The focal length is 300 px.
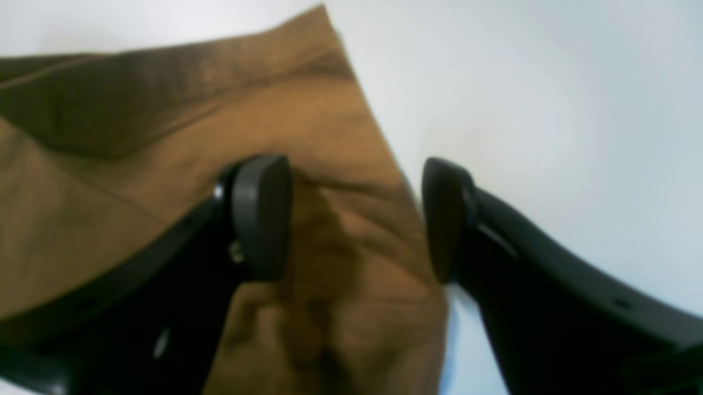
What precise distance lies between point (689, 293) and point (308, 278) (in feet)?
0.563

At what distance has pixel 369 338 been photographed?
0.126 metres

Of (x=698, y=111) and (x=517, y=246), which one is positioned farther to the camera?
(x=698, y=111)

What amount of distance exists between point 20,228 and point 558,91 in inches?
9.43

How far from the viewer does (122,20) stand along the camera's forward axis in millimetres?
128

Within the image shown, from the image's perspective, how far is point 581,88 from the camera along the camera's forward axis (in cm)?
13.2

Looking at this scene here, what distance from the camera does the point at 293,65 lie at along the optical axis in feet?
0.419

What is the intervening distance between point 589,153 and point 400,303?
0.350 ft

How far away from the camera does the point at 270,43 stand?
0.126m

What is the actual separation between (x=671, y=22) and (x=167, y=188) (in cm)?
22.8

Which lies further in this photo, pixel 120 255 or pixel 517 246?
pixel 120 255

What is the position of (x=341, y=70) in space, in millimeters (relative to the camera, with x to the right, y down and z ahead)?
(-5, -55, 129)

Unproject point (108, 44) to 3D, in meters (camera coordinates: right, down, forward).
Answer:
(-0.105, -0.066, 0.128)

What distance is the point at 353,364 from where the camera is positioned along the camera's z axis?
0.127 meters

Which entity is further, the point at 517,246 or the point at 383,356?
the point at 383,356

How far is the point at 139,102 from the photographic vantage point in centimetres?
12.3

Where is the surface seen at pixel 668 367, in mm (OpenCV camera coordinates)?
(43, 23, 40)

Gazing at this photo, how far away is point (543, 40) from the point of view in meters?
0.131

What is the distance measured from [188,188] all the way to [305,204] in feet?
0.151

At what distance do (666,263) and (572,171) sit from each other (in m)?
0.060

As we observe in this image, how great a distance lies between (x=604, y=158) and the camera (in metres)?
0.132
